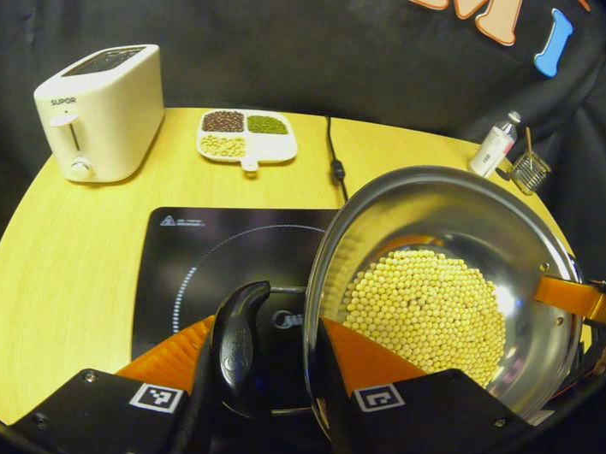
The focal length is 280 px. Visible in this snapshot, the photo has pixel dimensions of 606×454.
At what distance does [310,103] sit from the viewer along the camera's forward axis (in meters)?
0.504

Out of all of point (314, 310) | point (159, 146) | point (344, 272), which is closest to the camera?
point (314, 310)

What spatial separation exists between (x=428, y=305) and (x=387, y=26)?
0.498 metres

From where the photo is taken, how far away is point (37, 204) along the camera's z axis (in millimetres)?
232

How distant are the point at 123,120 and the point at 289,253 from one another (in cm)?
25.5

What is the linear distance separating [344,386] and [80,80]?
0.369m

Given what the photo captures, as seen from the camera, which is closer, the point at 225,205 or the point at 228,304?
the point at 228,304

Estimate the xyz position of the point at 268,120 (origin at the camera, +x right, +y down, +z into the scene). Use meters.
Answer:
(-0.056, -0.205, 0.431)

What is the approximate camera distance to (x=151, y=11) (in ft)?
0.863

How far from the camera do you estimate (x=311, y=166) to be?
1.303 feet

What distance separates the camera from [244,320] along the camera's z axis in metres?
0.119

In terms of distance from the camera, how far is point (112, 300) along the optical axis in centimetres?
20.7

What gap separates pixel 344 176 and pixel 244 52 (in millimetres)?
310

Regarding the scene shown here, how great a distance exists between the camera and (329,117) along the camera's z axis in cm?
50.7

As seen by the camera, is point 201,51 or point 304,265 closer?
point 304,265

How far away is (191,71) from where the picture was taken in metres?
0.397

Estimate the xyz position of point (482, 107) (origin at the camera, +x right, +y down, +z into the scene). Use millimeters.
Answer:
(461, -317, 510)

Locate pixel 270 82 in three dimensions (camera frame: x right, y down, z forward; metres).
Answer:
(-0.054, -0.310, 0.448)

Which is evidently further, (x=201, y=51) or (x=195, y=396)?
(x=201, y=51)

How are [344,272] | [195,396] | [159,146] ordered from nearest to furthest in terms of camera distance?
[195,396], [344,272], [159,146]

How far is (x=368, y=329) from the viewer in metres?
0.177

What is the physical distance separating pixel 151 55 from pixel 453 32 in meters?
0.550

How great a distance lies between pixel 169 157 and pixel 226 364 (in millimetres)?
340
